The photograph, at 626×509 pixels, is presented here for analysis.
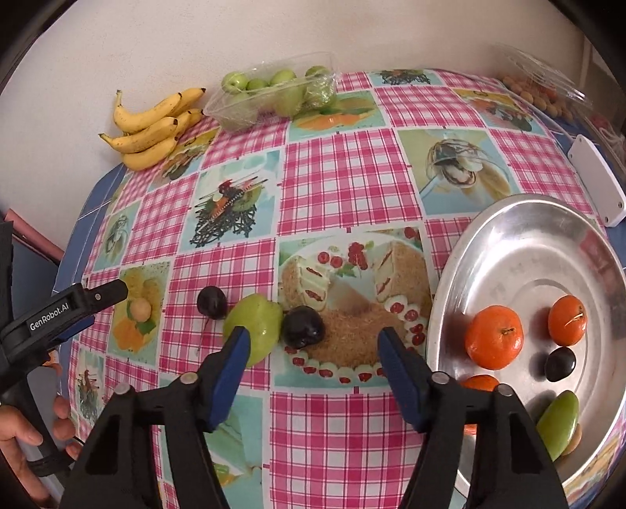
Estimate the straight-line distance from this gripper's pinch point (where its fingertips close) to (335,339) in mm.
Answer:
33

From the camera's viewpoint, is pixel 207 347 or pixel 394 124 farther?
pixel 394 124

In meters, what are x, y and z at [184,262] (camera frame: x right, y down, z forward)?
(-0.130, -0.007, 0.220)

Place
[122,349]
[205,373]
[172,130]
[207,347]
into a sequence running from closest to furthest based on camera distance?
[205,373] < [207,347] < [122,349] < [172,130]

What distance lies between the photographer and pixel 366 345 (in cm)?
14.9

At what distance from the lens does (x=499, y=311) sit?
0.349ft

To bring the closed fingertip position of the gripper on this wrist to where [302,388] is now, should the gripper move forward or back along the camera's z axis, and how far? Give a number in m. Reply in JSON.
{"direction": "forward", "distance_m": 0.019}

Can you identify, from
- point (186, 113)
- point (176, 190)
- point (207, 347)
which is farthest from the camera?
point (186, 113)

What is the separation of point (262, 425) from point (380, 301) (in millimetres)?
122

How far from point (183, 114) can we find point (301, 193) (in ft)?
1.07

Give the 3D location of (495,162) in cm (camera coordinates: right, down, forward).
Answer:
(18.5, -10.8, 17.2)

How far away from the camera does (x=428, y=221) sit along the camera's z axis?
0.17 m

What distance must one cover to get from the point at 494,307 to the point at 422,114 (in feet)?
0.75

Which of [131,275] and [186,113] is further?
[186,113]

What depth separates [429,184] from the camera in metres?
0.18

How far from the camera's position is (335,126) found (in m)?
0.24

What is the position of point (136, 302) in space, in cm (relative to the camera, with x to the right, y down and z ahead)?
(-17.8, 3.3, 19.4)

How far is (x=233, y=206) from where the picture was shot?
9.08 inches

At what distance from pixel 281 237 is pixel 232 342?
0.12 meters

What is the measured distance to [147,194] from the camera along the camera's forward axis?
300mm

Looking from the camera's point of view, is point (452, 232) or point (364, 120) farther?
point (364, 120)

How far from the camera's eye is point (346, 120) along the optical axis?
237mm

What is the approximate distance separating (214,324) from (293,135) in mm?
220

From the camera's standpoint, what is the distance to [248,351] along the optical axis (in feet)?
0.36

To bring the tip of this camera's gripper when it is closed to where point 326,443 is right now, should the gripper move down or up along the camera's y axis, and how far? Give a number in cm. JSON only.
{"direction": "down", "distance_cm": 7.9}

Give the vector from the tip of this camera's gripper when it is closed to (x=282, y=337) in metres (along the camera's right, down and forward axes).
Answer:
(-0.020, 0.007, 0.021)

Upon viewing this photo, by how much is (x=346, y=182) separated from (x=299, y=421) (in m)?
0.20
